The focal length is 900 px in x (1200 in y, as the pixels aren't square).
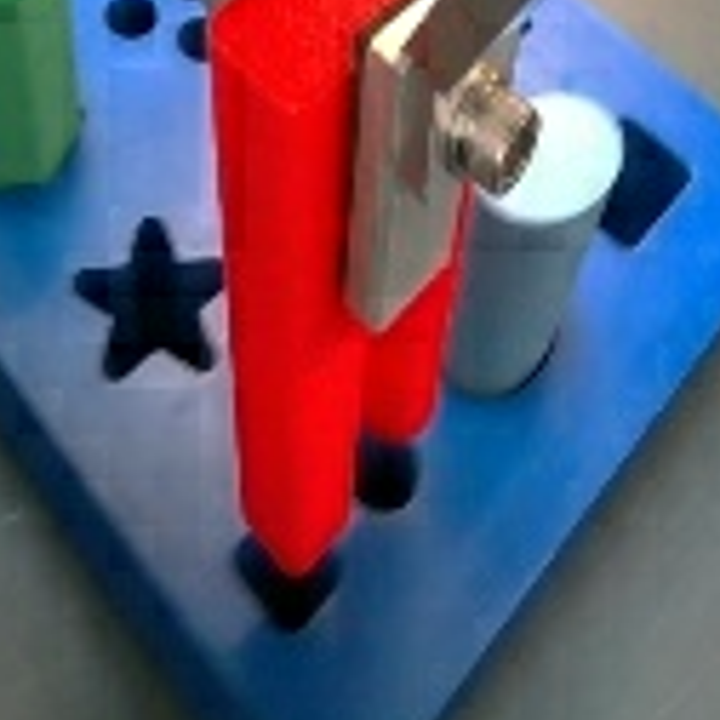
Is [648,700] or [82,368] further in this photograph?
[648,700]

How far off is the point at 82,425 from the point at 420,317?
0.10 m

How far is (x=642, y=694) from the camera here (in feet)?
0.90

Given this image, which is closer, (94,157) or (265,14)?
(265,14)

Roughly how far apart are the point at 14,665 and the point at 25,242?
92mm

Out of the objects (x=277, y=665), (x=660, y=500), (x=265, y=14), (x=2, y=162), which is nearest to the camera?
(x=265, y=14)

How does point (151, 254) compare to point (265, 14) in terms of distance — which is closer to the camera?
point (265, 14)

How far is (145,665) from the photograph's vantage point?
0.25 metres

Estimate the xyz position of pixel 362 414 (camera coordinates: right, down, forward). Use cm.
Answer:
(0.0, 0.9, 19.7)

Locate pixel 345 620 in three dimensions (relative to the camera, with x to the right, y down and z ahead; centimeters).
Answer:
(-0.4, 4.7, 21.5)

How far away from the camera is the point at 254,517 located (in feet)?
0.61

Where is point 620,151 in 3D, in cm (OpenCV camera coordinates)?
(6.4, -3.9, 22.9)

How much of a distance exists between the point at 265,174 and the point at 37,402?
129 mm

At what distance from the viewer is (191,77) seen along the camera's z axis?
29.3cm

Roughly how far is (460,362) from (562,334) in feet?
0.12

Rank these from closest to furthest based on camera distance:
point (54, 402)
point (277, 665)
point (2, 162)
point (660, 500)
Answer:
point (277, 665), point (54, 402), point (2, 162), point (660, 500)

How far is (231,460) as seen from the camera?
0.23 metres

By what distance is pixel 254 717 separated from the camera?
202mm

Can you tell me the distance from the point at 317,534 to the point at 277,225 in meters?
0.07

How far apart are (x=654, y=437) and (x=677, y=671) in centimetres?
6.5

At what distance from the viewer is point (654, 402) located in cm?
26.0

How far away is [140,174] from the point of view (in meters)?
0.27

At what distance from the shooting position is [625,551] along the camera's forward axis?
0.29 m
